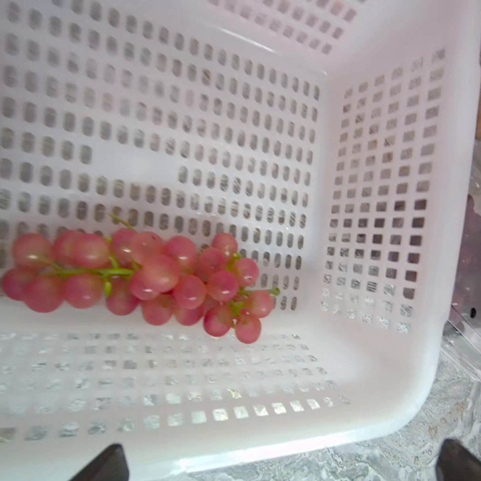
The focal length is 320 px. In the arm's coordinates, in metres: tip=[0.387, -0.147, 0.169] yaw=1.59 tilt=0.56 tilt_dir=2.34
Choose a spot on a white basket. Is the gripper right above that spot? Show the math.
White basket: at (279, 122)
Spot straight below the gripper: (203, 341)
Error right in the image ≈ 0.067 m
Error up in the image ≈ 0.147 m
Image right, in the arm's axes = (cos(yaw), sin(yaw)) = (cos(1.59), sin(1.59)) = (-0.019, 1.000)
Image up, in the arm's axes = (-sin(yaw), cos(yaw)) = (-1.000, -0.019)
Move = error right × image right + error up × image up = 0.067 × (-0.019, 1.000) + 0.147 × (-1.000, -0.019) = (-0.148, 0.064) m
Target = tip + move = (0.387, -0.147) + (-0.148, 0.064) = (0.239, -0.083) m
Length of the move = √((-0.148)² + 0.064²) = 0.161 m
Lined up (within 0.02 m)? 0.161 ≥ 0.02, so no
